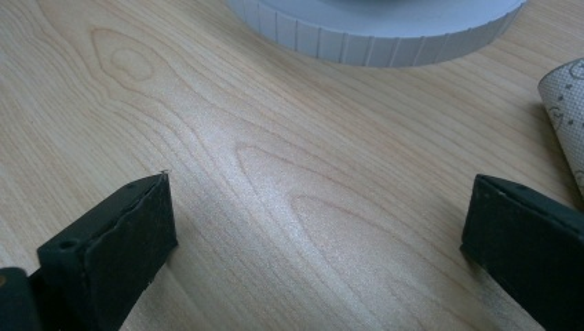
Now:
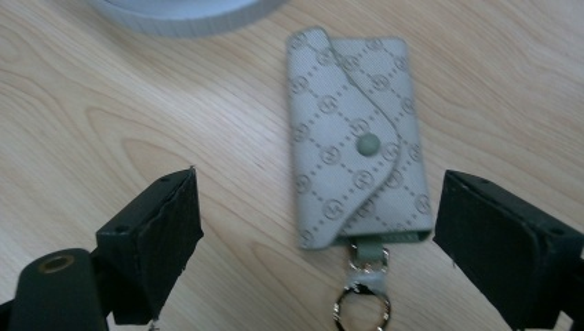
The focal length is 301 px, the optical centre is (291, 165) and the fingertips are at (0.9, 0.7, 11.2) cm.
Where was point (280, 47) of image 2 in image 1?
[508, 87]
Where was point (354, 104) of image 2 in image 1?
out of view
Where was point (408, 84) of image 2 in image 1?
out of view
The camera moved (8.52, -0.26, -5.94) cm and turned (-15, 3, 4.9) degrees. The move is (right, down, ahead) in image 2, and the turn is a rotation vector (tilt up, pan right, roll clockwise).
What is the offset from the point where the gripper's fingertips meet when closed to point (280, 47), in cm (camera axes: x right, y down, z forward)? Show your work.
Same point in image 1: (508, 87)
Lens distortion: small
With the camera's turn undone = (508, 87) rotated by (15, -3, -4.9) degrees = (497, -21)
Parallax in x = 497 - 280 = 217 px
Pixels from centre = 497 - 291 = 206 px
Depth = (focal length * move right - pixels from centre * move ahead) / parallax = (301 * 8.52 - 206 * (-5.94)) / 217 = (2564.52 - (-1223.64)) / 217 = 3788.16 / 217 = 17.5 cm
Right of the camera = (x - centre x) * depth / focal length = (280 - 291) * 17.5 / 301 = -0.6 cm
Down from the camera = (y - centre y) * depth / focal length = (47 - 165) * 17.5 / 301 = -6.9 cm
From the fingertips = (right, down, depth) - fingertips = (-0.6, -6.9, 17.5) - (0.9, 0.7, 11.2) = (-1.5, -7.6, 6.3) cm
Would closing now pinch that exact spot? no
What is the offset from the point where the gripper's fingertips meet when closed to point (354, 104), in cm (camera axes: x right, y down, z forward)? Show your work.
Same point in image 1: out of view, so can't triangulate
Depth by eye ~ 13.8 cm
Right of the camera = (x - centre x) * depth / focal length = (354 - 291) * 13.8 / 301 = 2.9 cm
Down from the camera = (y - centre y) * depth / focal length = (104 - 165) * 13.8 / 301 = -2.8 cm
From the fingertips = (right, down, depth) - fingertips = (2.9, -2.8, 13.8) - (0.9, 0.7, 11.2) = (2.0, -3.5, 2.6) cm
Would closing now pinch that exact spot? no
